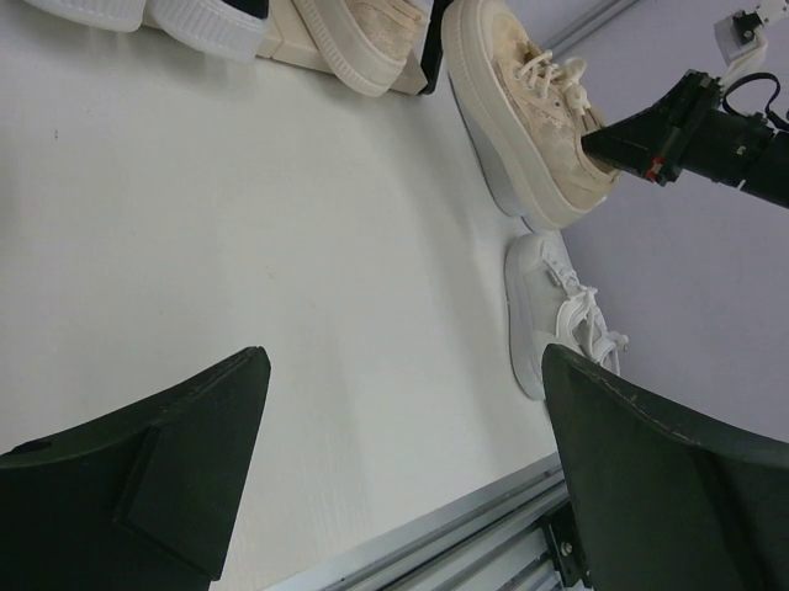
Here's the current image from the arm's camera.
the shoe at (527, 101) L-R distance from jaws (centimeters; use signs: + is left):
-11.5
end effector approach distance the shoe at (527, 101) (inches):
13.9
